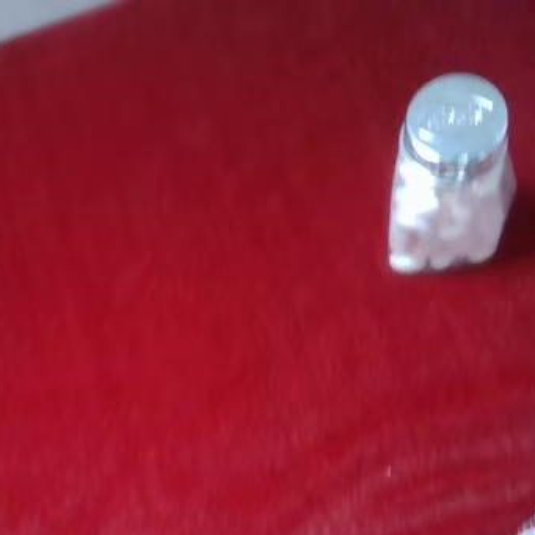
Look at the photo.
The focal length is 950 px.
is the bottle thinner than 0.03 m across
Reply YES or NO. NO
